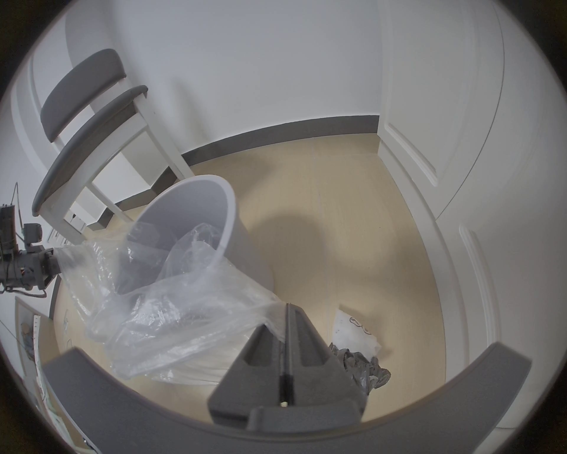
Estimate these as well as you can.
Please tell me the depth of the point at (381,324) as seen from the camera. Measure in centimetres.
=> around 23.7 cm
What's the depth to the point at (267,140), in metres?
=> around 0.716 m
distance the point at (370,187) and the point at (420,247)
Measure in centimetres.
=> around 23.3 cm
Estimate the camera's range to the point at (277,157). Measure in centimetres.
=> around 64.0 cm
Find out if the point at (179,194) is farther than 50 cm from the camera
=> no
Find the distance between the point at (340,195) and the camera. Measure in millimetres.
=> around 441 mm
